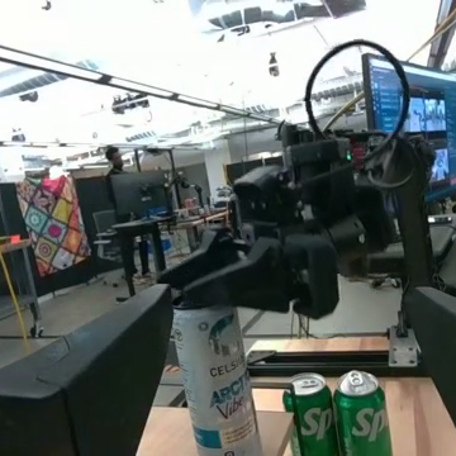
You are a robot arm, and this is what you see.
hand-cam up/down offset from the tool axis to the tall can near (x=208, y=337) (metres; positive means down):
0.143
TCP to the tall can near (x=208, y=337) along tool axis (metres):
0.194
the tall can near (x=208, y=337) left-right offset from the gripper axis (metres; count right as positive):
-0.050
